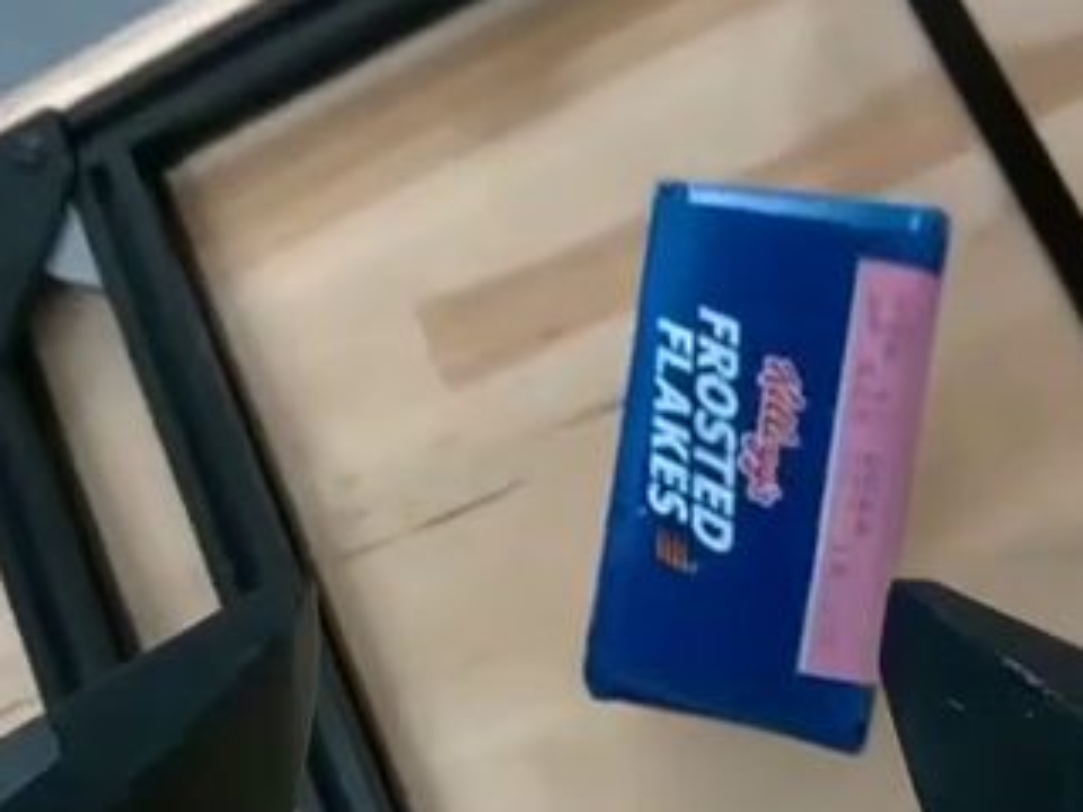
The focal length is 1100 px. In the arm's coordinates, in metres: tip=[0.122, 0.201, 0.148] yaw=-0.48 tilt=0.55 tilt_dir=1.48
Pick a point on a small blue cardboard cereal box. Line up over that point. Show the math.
Small blue cardboard cereal box: pixel (790, 279)
Going straight down, the gripper lands at: (656, 627)
Error right in the picture ≈ 0.019 m
Error up in the picture ≈ 0.045 m
Picture right, in the arm's axes = (cos(yaw), sin(yaw)) = (cos(-0.48), sin(-0.48)) = (0.887, -0.462)
Picture up, in the arm's axes = (-sin(yaw), cos(yaw)) = (0.462, 0.887)
Move = error right × picture right + error up × picture up = 0.019 × (0.887, -0.462) + 0.045 × (0.462, 0.887) = (0.038, 0.031) m
Target = tip + move = (0.122, 0.201) + (0.038, 0.031) = (0.160, 0.232) m
Length of the move = √(0.038² + 0.031²) = 0.049 m
Lined up before the move (within 0.02 m)? 0.049 ≥ 0.02, so no
